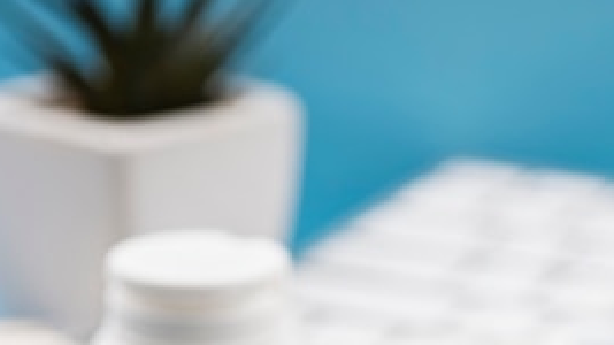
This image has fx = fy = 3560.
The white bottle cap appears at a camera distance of 77.5cm.
